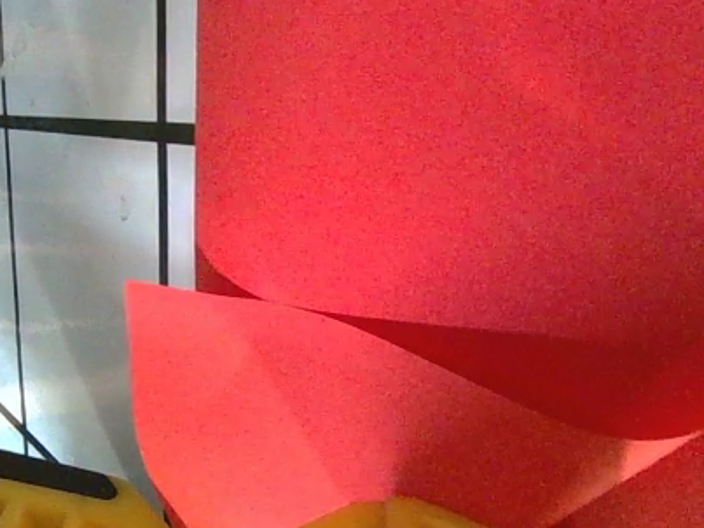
Q: how far past the spot at pixel x=358, y=151 is the spot at pixel x=210, y=399, depth-wise
A: Around 26mm deeper.
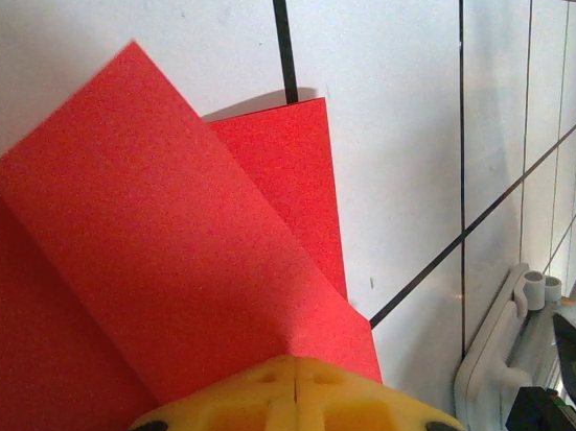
Q: how far past the spot at pixel x=224, y=281 is the spot at pixel x=514, y=359, depth-wise
A: Around 136mm deeper.
